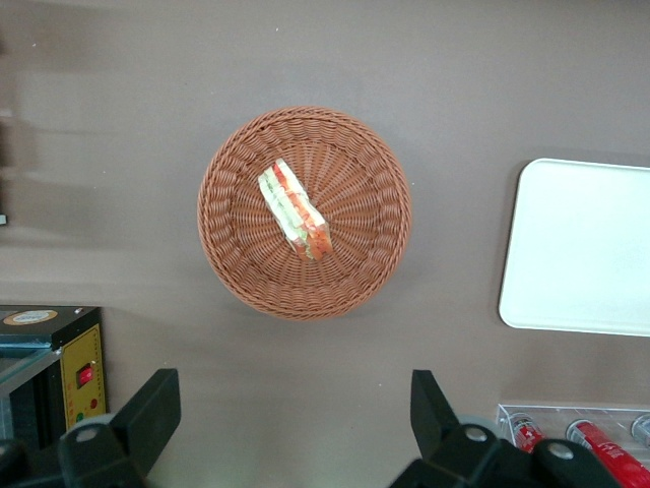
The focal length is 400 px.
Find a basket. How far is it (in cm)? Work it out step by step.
Pixel: (350, 175)
Endpoints: (198, 213), (410, 213)
Size in the image = 410 − 198 = 212 px
Physical size ≈ 29.2 cm
Depth = focal length × physical size ÷ size in the image = 400 × 29.2 ÷ 212 = 55.1 cm
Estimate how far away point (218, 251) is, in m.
0.557
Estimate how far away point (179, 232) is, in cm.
59.5
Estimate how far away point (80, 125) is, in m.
0.566
